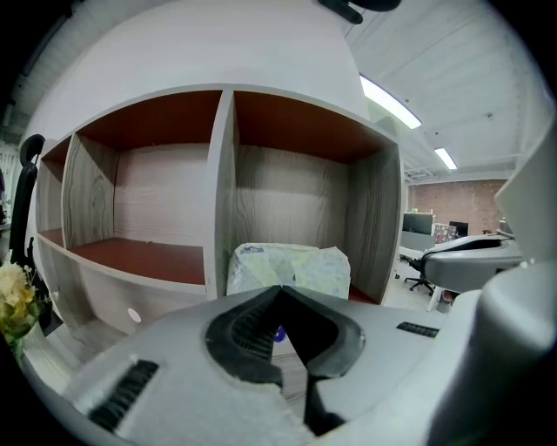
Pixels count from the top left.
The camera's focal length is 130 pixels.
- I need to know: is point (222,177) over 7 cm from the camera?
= Yes.
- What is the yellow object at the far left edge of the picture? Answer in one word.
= Flowers
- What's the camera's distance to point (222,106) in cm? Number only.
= 9.6
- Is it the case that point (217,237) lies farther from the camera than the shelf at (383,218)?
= No.
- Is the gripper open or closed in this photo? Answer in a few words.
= It looks closed, fingertips together.
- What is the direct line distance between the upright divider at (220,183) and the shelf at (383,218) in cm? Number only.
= 24.1
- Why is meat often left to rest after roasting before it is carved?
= Resting helps the meat hold on to its juices when it is cut.
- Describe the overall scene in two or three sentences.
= A fisheye view shows a robot gripper in front of a light wood-grain unit with reddish-brown surfaces in its open compartments. A pale, patterned package sits in one of the compartments. Behind it on the right is an office-like room with a brick wall, desks, a chair and bright ceiling lights.
